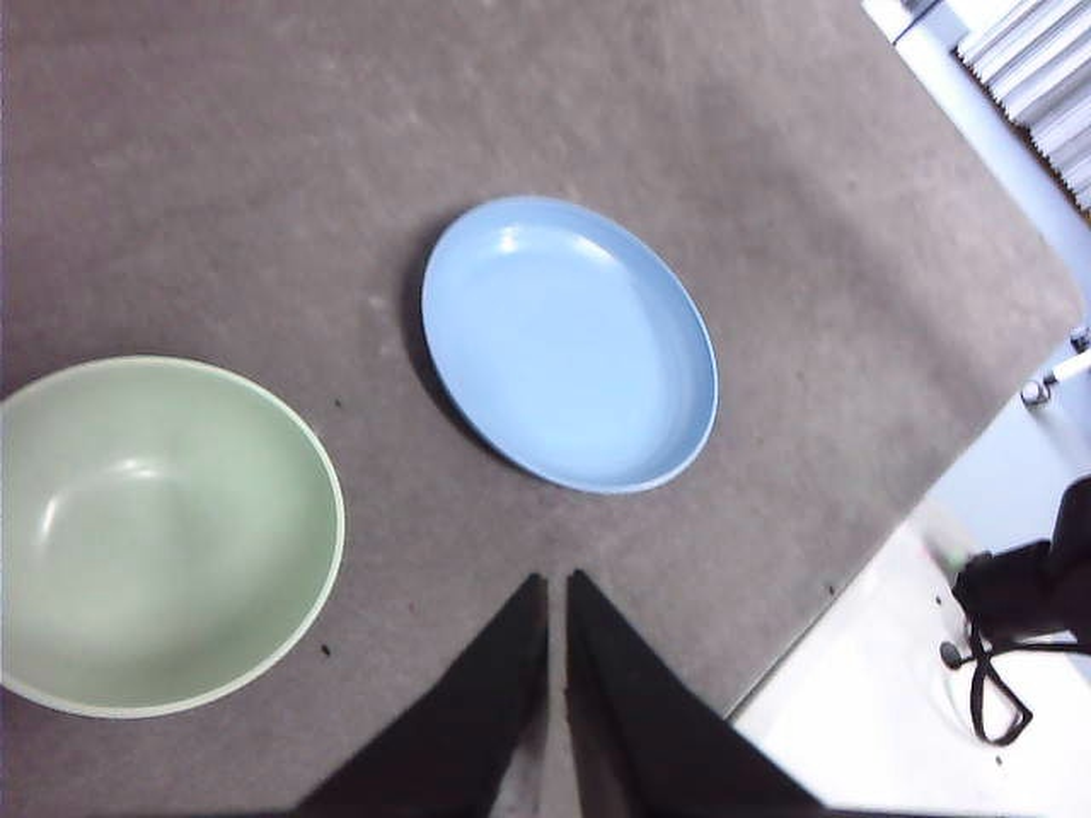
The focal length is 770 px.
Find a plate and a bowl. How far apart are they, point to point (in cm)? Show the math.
Plate: pixel (570, 341), depth ≈ 48.6 cm
Bowl: pixel (154, 529), depth ≈ 33.9 cm
Difference in the image plane ≈ 20.6 cm
Depth difference = 48.6 - 33.9 = 14.7 cm
Total distance = √(difference in the image plane² + depth difference²) = √(20.6² + 14.7²) = 25.3 cm
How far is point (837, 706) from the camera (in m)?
0.467
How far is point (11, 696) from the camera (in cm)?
29.1
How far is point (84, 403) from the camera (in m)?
0.306
